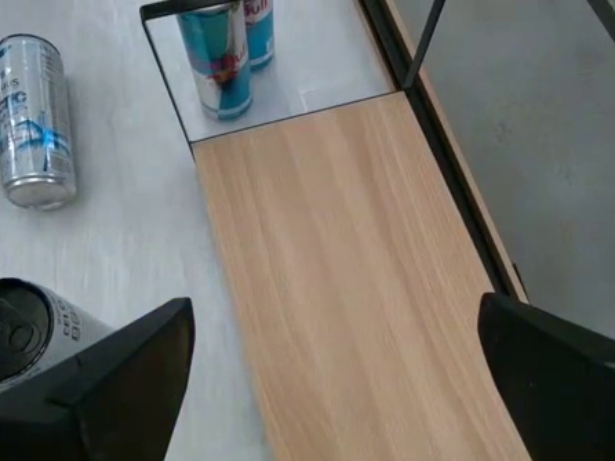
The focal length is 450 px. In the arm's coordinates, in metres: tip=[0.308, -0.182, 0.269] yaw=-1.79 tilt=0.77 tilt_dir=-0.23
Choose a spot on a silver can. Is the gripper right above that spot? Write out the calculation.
Silver can: at (39, 181)
Going straight down, the gripper lands at: (304, 400)
Offset right in the image ≈ -0.219 m
Offset up in the image ≈ 0.170 m
Image right, in the arm's axes = (cos(yaw), sin(yaw)) = (cos(-1.79), sin(-1.79)) = (-0.217, -0.976)
Image up, in the arm's axes = (-sin(yaw), cos(yaw)) = (0.976, -0.217)
Move = offset right × image right + offset up × image up = -0.219 × (-0.217, -0.976) + 0.170 × (0.976, -0.217) = (0.213, 0.177) m
New position = tip + move = (0.308, -0.182) + (0.213, 0.177) = (0.521, -0.005) m
Distance to move = √(0.213² + 0.177²) = 0.277 m
Lined up (within 0.02 m)? 0.277 ≥ 0.02, so no
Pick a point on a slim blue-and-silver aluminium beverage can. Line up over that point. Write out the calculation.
Slim blue-and-silver aluminium beverage can: at (214, 25)
Going straight down, the gripper lands at: (304, 400)
Offset right in the image ≈ -0.068 m
Offset up in the image ≈ 0.260 m
Image right, in the arm's axes = (cos(yaw), sin(yaw)) = (cos(-1.79), sin(-1.79)) = (-0.217, -0.976)
Image up, in the arm's axes = (-sin(yaw), cos(yaw)) = (0.976, -0.217)
Move = offset right × image right + offset up × image up = -0.068 × (-0.217, -0.976) + 0.260 × (0.976, -0.217) = (0.269, 0.010) m
New position = tip + move = (0.308, -0.182) + (0.269, 0.010) = (0.577, -0.172) m
Distance to move = √(0.269² + 0.010²) = 0.269 m
Lined up already (within 0.02 m)? 0.269 ≥ 0.02, so no
